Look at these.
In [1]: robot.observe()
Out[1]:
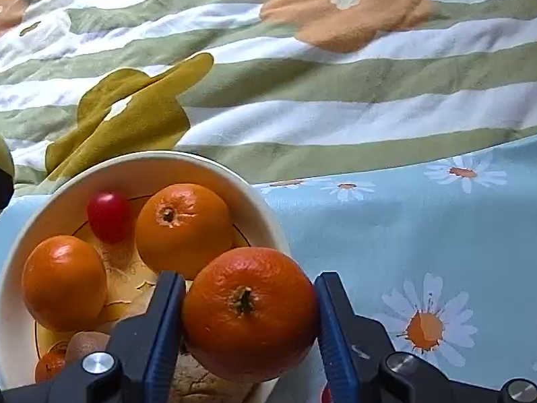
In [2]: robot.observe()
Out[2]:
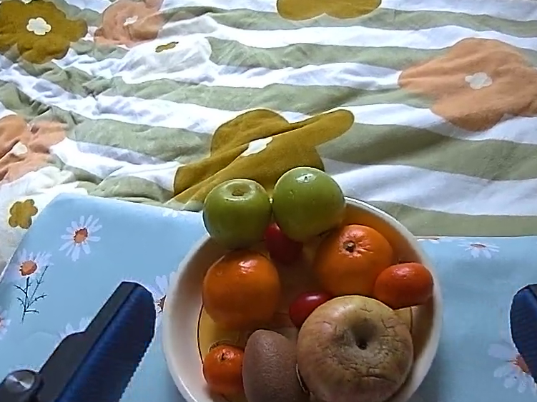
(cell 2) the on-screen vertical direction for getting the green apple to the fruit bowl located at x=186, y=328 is down
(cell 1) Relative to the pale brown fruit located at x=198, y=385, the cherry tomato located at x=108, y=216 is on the left in the image.
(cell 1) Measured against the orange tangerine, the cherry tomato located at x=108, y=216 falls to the left in the image.
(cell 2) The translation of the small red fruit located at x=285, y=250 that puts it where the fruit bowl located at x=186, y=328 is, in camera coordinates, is 2.9 inches to the left, 2.2 inches down and 1.3 inches back.
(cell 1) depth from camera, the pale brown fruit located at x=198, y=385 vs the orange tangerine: farther
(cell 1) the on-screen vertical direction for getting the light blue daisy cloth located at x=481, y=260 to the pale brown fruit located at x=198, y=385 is down
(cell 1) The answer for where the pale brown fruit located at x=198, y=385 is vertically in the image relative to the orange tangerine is down.
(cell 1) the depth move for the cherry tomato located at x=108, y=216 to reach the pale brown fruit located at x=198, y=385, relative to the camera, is closer
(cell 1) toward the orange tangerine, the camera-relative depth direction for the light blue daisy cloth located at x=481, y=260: closer
